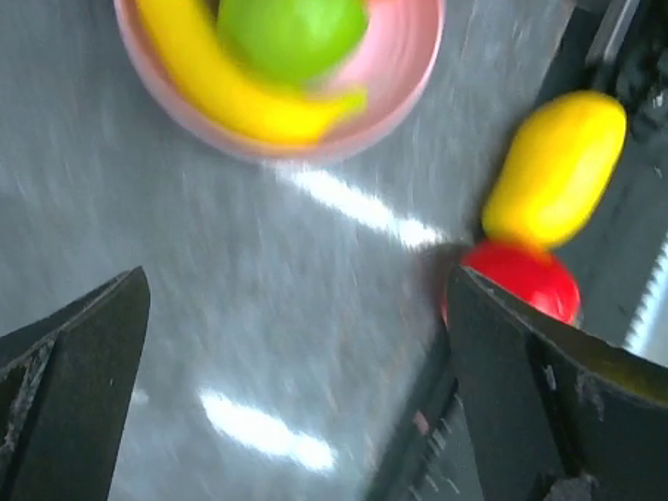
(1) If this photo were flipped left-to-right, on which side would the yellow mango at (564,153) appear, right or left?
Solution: left
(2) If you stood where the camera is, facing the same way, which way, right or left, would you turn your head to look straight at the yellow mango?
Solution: right
